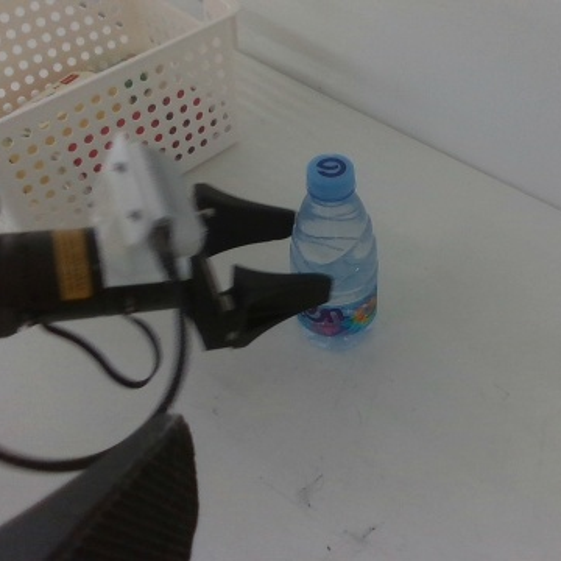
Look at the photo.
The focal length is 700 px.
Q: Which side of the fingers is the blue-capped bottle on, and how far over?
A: Left: 3.3 cm
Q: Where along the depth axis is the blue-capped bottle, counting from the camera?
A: 48.0 cm
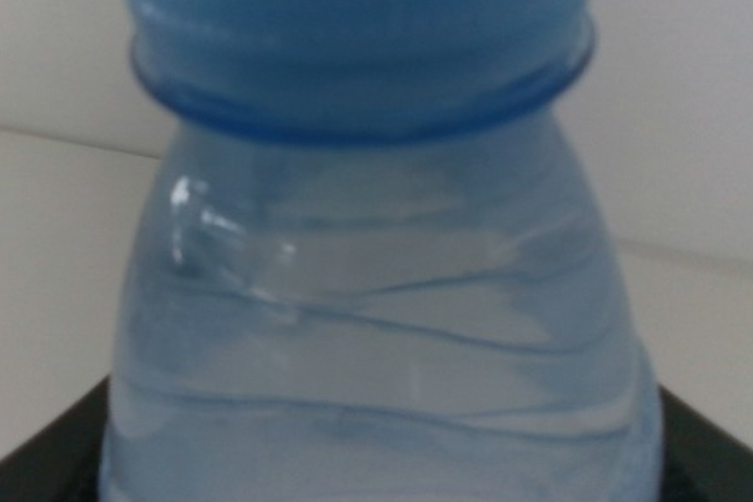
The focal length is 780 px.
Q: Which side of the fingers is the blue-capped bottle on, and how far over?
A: Right: 1.2 cm
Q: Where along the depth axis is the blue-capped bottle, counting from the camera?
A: 25.6 cm
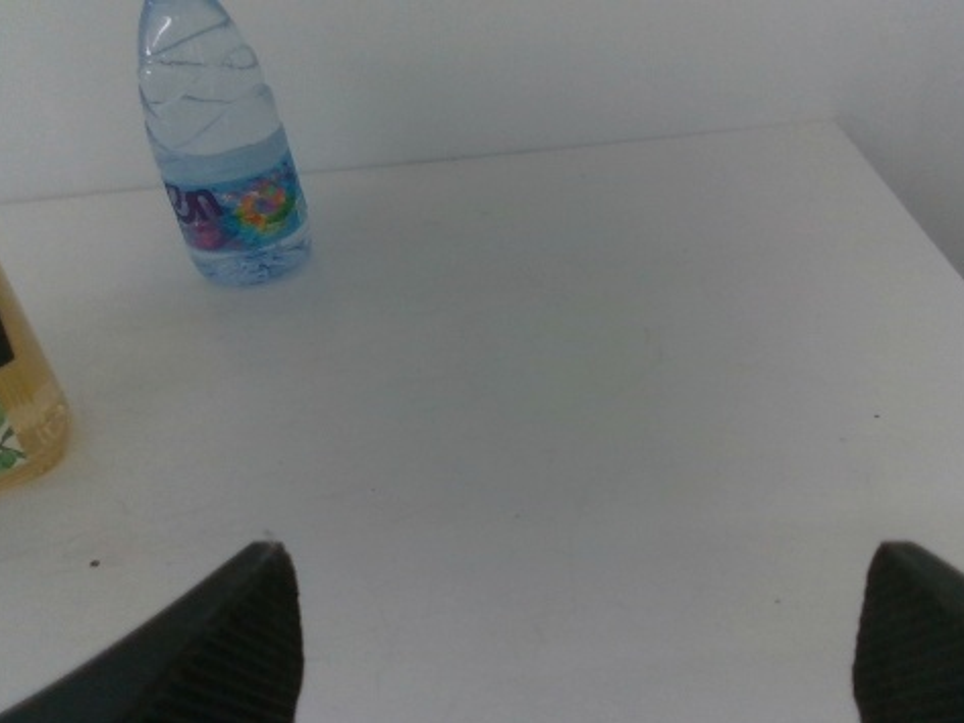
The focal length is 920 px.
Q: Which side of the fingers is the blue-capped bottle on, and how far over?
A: Left: 16.0 cm
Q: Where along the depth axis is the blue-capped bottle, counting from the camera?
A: 44.9 cm
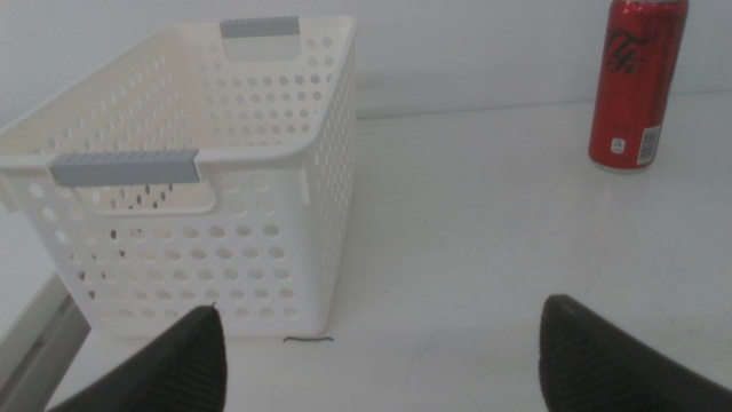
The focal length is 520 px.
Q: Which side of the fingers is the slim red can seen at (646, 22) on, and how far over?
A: Right: 20.1 cm
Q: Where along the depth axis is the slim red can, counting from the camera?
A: 37.8 cm
